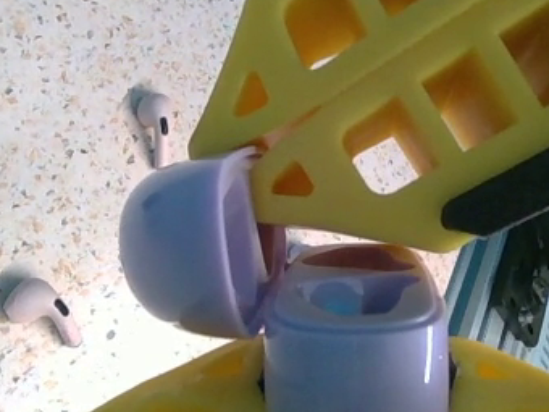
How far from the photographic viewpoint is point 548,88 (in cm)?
7.6

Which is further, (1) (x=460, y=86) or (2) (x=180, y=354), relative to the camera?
(2) (x=180, y=354)

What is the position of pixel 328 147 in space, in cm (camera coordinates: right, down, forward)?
(0.7, -0.8, 8.2)

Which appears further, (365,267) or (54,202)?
(54,202)

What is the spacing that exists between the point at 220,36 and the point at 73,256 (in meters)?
0.128

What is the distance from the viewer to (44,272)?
247 mm

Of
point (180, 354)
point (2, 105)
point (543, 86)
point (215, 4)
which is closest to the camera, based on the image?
point (543, 86)

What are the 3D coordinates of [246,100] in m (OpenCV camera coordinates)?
(-0.004, -0.015, 0.088)

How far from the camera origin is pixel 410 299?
0.073 metres

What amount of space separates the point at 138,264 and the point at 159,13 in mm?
235

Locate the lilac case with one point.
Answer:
(356, 317)

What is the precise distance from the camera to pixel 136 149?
0.276 metres

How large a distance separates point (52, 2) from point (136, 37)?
0.038 m

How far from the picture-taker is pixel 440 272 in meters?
0.424

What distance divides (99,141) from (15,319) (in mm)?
75

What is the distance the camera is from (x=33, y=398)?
0.241 meters

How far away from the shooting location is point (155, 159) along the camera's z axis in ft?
0.917

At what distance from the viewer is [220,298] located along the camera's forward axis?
2.95 inches
